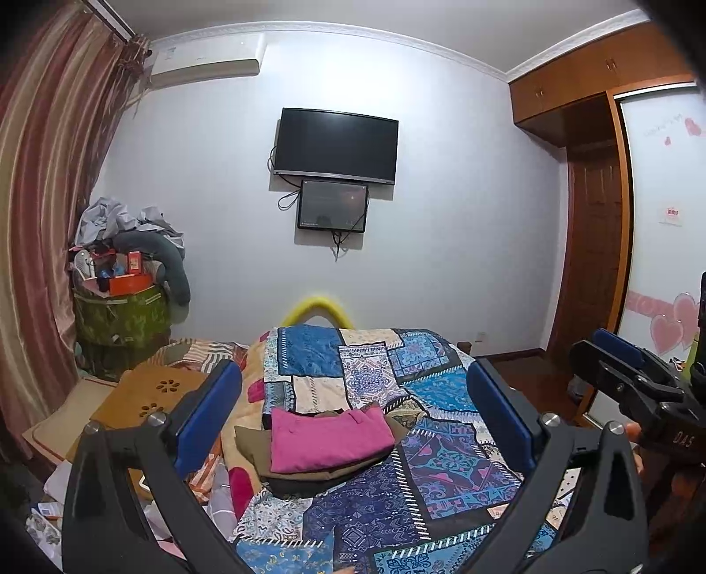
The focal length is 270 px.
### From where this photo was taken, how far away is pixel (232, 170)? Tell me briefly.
By my estimate, pixel (232, 170) is 1436 millimeters from the camera.

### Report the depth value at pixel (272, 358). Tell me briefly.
Pixel (272, 358) sits 817 millimeters from the camera.

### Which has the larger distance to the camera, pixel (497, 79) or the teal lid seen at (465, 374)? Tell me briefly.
The camera can't see the teal lid from here.

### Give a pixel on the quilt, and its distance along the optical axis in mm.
(397, 499), 310 millimeters

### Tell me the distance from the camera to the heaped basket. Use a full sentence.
From the viewpoint of this photo, the heaped basket is 1028 millimeters away.

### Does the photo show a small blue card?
no

